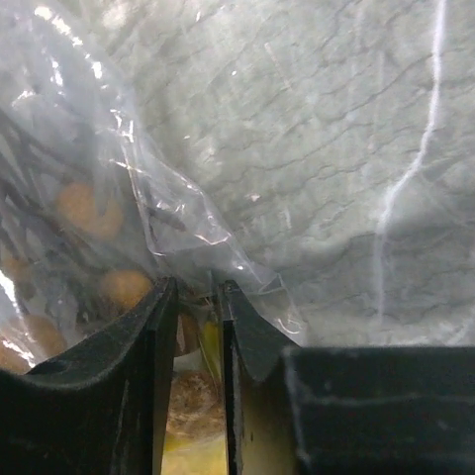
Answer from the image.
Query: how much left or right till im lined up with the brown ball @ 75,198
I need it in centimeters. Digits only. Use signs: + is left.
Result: 4.0
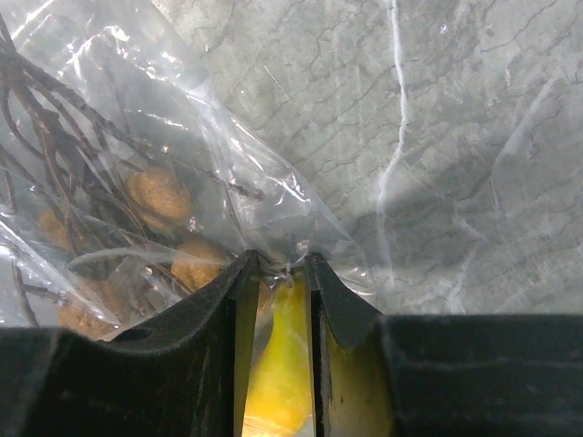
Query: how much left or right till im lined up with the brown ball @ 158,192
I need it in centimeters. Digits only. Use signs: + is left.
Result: 4.6
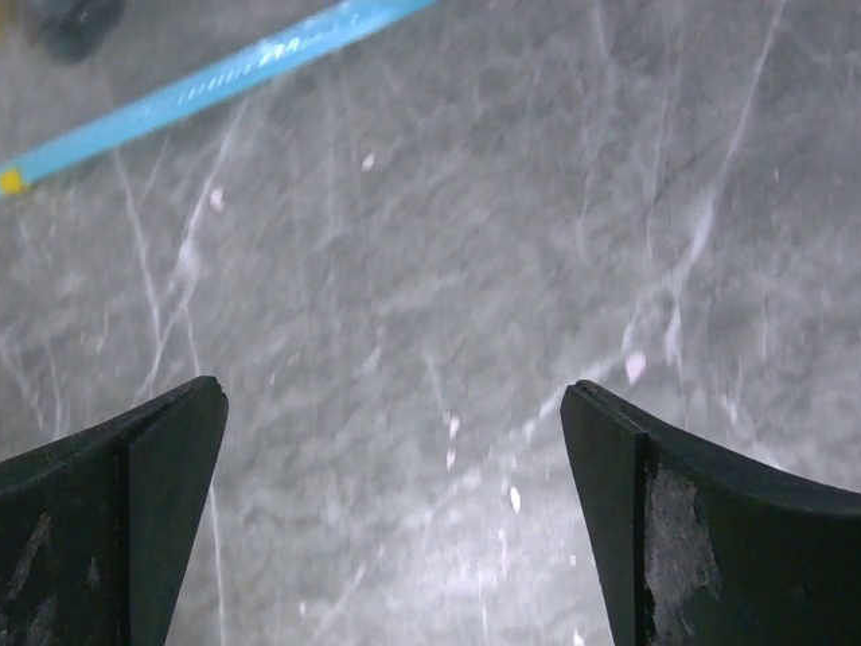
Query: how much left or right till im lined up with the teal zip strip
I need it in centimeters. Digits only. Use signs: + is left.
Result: 8.5
